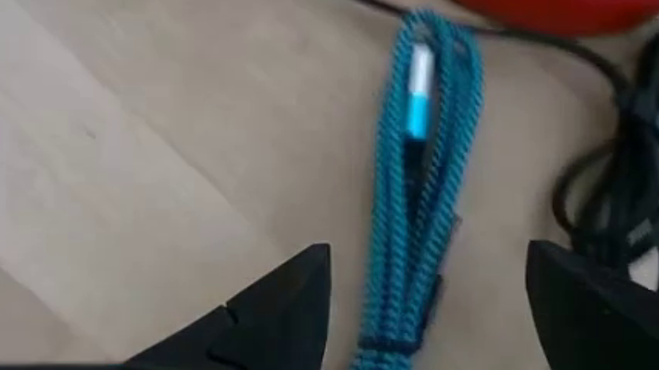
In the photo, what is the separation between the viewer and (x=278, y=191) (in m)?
0.129

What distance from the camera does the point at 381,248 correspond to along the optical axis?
0.385ft

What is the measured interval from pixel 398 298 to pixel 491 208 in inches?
1.59

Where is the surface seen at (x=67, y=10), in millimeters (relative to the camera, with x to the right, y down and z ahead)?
(-65, -44, 130)

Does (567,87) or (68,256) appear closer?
(68,256)

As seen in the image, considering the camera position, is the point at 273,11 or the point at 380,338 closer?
the point at 380,338

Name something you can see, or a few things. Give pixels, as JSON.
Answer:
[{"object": "black lamp cord", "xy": [638, 188]}, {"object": "teal braided USB cable", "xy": [414, 204]}]

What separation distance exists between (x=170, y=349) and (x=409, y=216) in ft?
0.226

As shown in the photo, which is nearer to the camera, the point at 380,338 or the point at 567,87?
the point at 380,338

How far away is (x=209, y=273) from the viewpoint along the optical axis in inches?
4.89

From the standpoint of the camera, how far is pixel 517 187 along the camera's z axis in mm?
136

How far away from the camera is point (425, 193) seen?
4.70 inches

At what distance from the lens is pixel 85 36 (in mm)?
130

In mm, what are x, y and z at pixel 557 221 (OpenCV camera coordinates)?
(62, 10, 130)

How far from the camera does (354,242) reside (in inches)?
5.09

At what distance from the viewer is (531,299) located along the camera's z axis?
9.9cm

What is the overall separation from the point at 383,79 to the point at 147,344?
0.089 m

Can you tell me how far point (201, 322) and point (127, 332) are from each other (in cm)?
6.0
